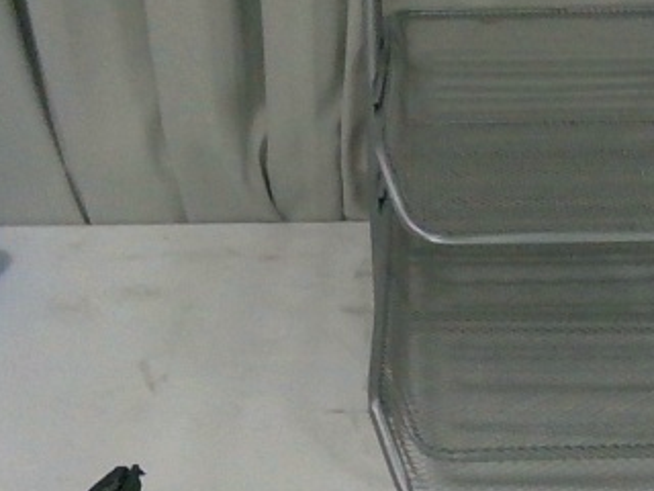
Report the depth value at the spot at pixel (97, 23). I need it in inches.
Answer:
25.6 in
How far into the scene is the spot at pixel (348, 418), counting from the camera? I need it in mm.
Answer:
505 mm
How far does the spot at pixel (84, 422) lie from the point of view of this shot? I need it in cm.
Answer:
52.0 cm
